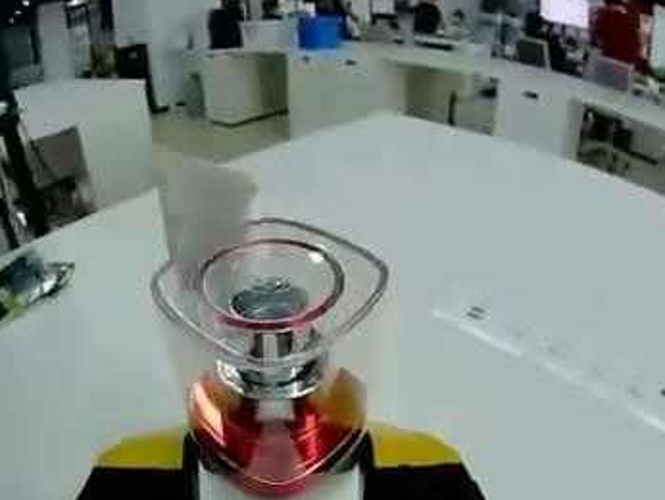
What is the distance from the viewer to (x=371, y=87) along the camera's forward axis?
8.165ft

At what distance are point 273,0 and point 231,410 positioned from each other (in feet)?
19.312

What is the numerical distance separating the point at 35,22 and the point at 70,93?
3.478 m

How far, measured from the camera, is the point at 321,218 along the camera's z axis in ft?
1.600

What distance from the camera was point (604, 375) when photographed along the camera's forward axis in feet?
0.889

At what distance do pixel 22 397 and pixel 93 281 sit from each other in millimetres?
160

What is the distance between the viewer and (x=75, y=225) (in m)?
0.478

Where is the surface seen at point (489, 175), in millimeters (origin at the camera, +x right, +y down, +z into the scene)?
(256, -118, 618)

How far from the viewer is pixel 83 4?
3792 mm

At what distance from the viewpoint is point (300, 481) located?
0.085 metres

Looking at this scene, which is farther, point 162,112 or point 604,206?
point 162,112

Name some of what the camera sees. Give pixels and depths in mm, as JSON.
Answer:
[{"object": "white tube", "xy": [204, 206], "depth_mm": 133}]

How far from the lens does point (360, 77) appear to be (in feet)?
8.170

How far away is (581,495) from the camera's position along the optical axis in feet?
0.617

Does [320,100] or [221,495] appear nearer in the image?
[221,495]

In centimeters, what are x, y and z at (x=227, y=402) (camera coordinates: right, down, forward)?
(-2.3, 3.5, 8.5)

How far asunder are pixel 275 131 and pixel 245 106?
487 mm

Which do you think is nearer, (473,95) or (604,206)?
(604,206)
